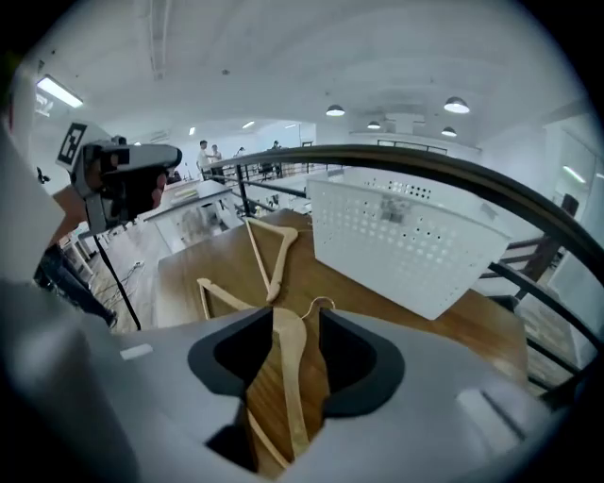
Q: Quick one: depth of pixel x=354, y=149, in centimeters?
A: 41.2 centimeters.
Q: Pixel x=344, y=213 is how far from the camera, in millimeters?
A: 242 millimeters.
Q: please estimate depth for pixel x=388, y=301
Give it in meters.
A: 0.250 meters.
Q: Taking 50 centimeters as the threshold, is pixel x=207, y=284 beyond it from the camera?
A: No.
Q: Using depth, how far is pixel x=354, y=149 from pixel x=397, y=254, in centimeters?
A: 38.4 centimeters.
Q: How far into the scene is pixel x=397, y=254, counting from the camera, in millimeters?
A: 202 millimeters.
